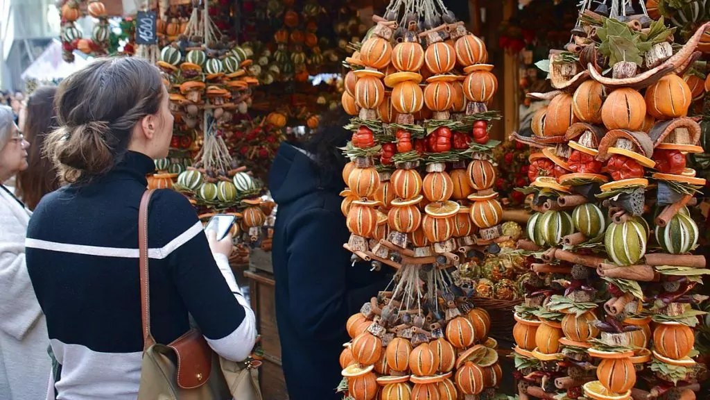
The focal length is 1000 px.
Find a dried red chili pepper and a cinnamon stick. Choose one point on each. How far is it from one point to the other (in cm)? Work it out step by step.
Dried red chili pepper: pixel (623, 168), depth ≈ 139.4 cm
Cinnamon stick: pixel (572, 257), depth ≈ 147.8 cm
Difference across the image ≈ 14.0 cm
Depth difference = 147.8 - 139.4 = 8.4 cm
Distance = sqrt(difference across the image^2 + depth difference^2) = sqrt(14.0^2 + 8.4^2) = 16.3 cm
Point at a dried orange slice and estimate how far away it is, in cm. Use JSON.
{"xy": [609, 353], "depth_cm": 140.6}
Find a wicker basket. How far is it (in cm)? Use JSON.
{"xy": [499, 316], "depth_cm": 218.8}
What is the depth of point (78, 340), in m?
1.628
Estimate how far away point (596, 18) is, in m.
1.467
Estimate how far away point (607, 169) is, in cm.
142.4
